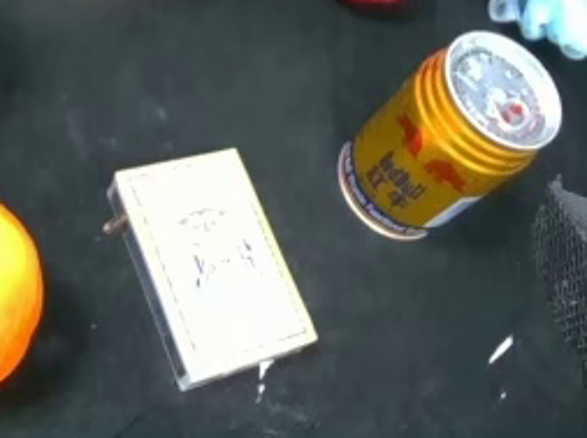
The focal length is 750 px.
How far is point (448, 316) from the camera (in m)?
0.376
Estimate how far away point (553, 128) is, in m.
0.325
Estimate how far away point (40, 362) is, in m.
0.300
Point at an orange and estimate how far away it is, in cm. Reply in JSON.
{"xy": [12, 300], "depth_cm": 24.5}
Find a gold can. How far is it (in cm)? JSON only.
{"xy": [467, 123], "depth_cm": 31.5}
